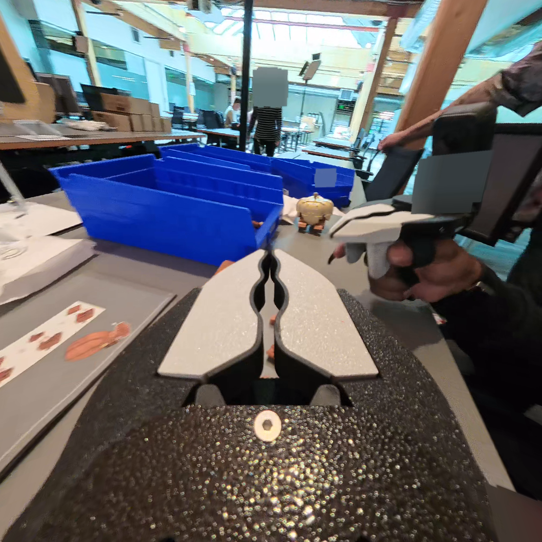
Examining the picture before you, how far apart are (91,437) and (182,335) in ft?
0.10

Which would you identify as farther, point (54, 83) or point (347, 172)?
point (54, 83)

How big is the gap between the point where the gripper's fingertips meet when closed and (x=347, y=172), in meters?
0.87

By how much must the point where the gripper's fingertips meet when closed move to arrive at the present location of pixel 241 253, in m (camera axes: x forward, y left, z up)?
(0.172, 0.040, 0.013)

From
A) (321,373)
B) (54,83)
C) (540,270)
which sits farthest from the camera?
(54,83)

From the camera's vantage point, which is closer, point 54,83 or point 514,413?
point 514,413

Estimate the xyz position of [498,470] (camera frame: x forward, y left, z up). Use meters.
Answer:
(0.167, -0.168, -0.147)

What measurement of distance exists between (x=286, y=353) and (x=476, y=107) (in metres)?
0.27

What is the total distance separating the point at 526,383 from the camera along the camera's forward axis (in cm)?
29.9

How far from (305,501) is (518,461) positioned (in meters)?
0.41

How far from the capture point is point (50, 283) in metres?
0.27

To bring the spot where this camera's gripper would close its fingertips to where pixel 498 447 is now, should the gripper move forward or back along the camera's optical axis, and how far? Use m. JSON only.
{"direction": "forward", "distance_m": 0.145}

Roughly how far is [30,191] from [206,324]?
7.525 feet

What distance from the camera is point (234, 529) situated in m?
0.04

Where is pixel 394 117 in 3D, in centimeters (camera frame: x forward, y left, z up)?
(467.2, -254.3, 316.4)

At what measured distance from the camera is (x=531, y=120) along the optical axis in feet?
6.59

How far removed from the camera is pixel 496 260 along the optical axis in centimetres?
252.0

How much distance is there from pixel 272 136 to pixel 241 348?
10.913ft

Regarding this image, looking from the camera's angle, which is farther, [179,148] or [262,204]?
[179,148]

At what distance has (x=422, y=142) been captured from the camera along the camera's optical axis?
4.474 ft

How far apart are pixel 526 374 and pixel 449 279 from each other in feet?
0.64

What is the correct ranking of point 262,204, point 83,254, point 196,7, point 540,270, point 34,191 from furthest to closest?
point 196,7 > point 34,191 > point 540,270 > point 262,204 > point 83,254

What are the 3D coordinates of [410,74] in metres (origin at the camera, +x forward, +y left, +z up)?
(4.819, -2.946, 4.173)

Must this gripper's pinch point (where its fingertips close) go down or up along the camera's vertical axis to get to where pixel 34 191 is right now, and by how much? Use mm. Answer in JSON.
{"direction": "up", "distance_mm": 548}

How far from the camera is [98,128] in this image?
6.218ft

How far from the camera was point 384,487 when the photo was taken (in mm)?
41

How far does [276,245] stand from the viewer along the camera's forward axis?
0.42 metres
